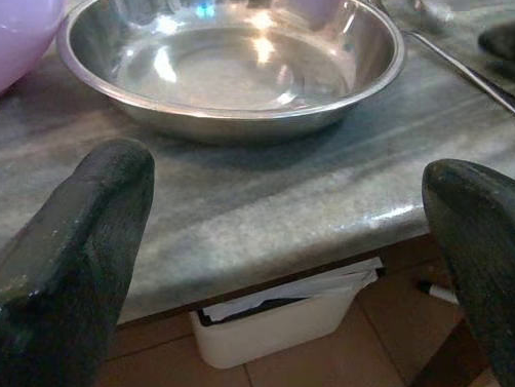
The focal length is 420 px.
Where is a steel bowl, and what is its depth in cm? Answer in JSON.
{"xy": [213, 57], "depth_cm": 22.6}
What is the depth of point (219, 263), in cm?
13.1
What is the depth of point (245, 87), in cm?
21.2
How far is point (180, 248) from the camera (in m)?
0.134
